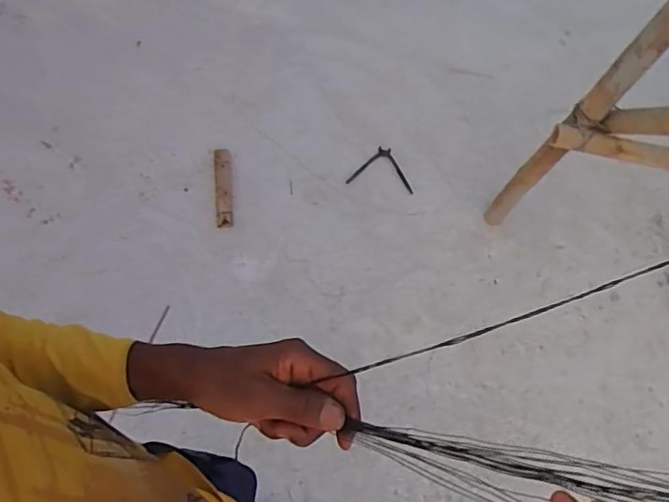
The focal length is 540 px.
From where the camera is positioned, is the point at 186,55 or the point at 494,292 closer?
the point at 494,292

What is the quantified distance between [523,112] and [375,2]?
2.456 ft

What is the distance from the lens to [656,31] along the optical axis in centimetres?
102.7

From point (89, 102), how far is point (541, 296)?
166.3 centimetres

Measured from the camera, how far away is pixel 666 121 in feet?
3.602

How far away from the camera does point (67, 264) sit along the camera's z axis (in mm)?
1599

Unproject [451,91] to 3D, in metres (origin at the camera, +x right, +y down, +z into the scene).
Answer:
(0.446, -0.608, 2.065)

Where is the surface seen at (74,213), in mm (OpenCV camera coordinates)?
(-811, -118, 1692)

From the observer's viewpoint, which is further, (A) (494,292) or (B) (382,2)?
(B) (382,2)

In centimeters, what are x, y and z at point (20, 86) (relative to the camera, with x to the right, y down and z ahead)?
(-105.6, -55.5, 182.4)

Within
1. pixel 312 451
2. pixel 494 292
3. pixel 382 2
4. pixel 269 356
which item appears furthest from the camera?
pixel 382 2

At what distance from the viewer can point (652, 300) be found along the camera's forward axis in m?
1.802

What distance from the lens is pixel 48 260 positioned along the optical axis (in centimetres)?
159.3

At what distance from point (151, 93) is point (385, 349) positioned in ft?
3.921

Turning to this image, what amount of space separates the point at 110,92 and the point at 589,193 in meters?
1.685

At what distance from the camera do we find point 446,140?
1987 mm

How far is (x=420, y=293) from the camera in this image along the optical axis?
66.01 inches

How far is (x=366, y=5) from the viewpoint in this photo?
85.60 inches

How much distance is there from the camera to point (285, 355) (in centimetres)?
41.0

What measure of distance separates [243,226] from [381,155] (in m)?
0.557

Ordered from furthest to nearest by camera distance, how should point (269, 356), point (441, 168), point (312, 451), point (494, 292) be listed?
1. point (441, 168)
2. point (494, 292)
3. point (312, 451)
4. point (269, 356)

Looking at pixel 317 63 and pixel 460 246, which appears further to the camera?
pixel 317 63

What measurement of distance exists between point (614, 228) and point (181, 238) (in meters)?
1.427
